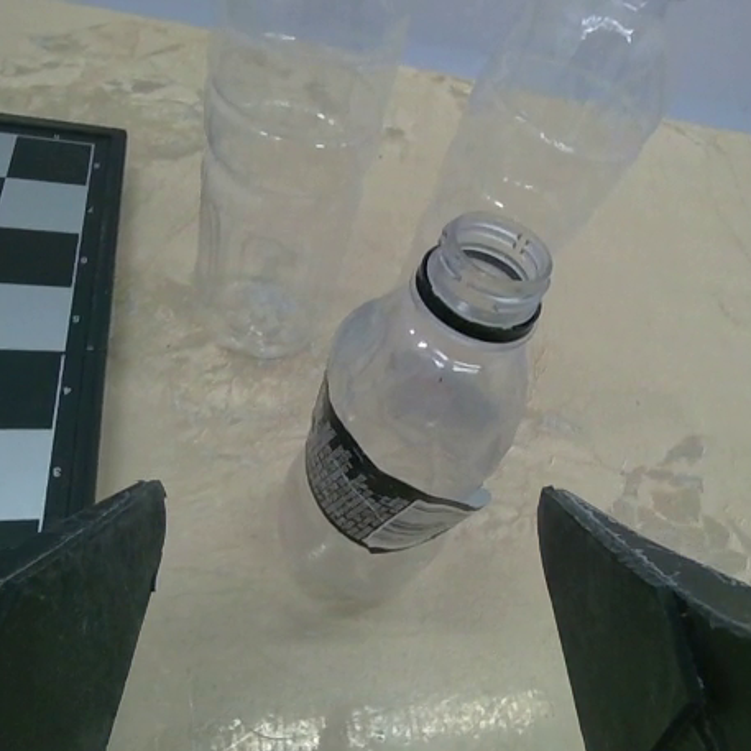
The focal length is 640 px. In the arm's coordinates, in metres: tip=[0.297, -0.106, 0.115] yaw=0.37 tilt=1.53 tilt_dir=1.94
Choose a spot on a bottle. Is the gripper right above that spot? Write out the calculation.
Bottle: pixel (424, 393)
Where the gripper would land: (292, 651)
Error right in the image: about 0.015 m
Error up in the image: about 0.024 m
Image right, in the arm's axes = (cos(yaw), sin(yaw)) = (cos(0.37), sin(0.37)) = (0.932, 0.362)
Image up, in the arm's axes = (-sin(yaw), cos(yaw)) = (-0.362, 0.932)
Move = error right * image right + error up * image up = 0.015 * (0.932, 0.362) + 0.024 * (-0.362, 0.932) = (0.005, 0.028) m
New position = tip + move = (0.297, -0.106) + (0.005, 0.028) = (0.302, -0.078) m
Length of the move = sqrt(0.005^2 + 0.028^2) = 0.028 m
Lined up (within 0.02 m)? 0.028 >= 0.02, so no
